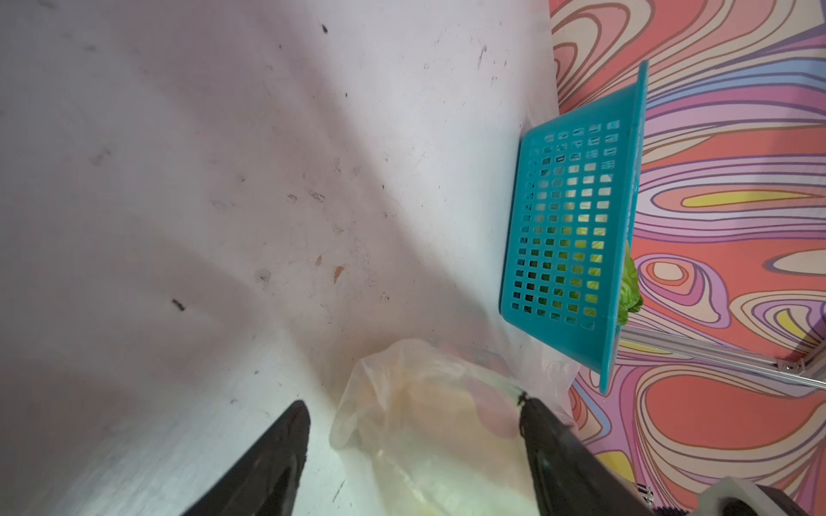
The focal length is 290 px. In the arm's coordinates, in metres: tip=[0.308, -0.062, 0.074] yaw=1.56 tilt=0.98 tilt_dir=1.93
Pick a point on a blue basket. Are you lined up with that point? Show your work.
Blue basket: pixel (580, 155)
Where the gripper would land if lowered vertically: (308, 361)
Error right in the image ≈ 0.237 m
Error up in the image ≈ 0.104 m
Image right, in the arm's axes = (cos(yaw), sin(yaw)) = (cos(1.56), sin(1.56)) = (0.011, 1.000)
Image up, in the arm's axes = (-sin(yaw), cos(yaw)) = (-1.000, 0.011)
Move = error right · image right + error up · image up = 0.237 · (0.011, 1.000) + 0.104 · (-1.000, 0.011) = (-0.101, 0.238) m
Target = tip + move = (0.308, -0.062) + (-0.101, 0.238) = (0.207, 0.176) m
Length of the move = √((-0.101)² + 0.238²) = 0.259 m
Lined up (within 0.02 m)? 0.259 ≥ 0.02, so no
